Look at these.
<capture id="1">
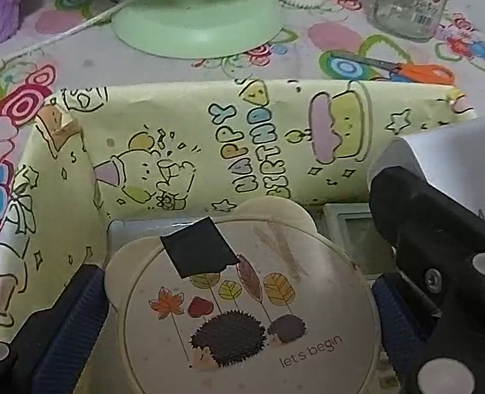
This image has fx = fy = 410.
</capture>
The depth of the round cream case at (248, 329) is 10.5 centimeters.
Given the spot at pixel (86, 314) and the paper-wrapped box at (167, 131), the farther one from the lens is the paper-wrapped box at (167, 131).
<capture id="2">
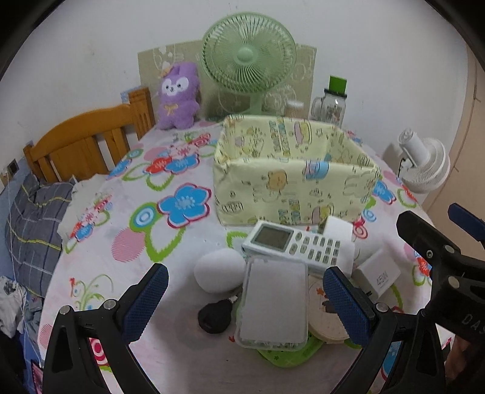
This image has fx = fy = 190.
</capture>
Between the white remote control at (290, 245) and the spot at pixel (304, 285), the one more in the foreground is the spot at pixel (304, 285).
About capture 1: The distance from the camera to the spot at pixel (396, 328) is 9.2 centimeters.
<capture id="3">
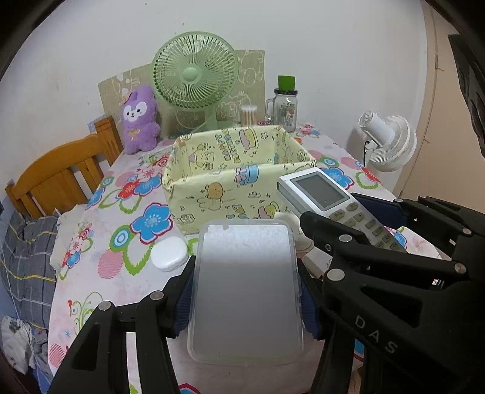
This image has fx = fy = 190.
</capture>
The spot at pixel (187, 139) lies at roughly 30.6 centimeters from the camera.
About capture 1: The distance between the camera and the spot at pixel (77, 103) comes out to 15.5 centimeters.
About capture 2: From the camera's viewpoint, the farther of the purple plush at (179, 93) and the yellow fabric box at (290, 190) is the purple plush.
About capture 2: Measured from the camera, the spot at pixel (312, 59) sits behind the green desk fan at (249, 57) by 14.7 centimeters.
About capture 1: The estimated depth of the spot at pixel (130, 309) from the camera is 10.6 centimeters.
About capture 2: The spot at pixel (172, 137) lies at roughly 45.4 centimeters from the camera.
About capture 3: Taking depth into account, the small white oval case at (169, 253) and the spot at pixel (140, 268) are 5.5 centimeters apart.
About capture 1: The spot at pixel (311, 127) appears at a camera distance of 18.0 centimeters.
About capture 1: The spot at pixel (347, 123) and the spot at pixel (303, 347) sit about 11.2 centimeters from each other.
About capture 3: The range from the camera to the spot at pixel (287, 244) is 10.3 centimeters.
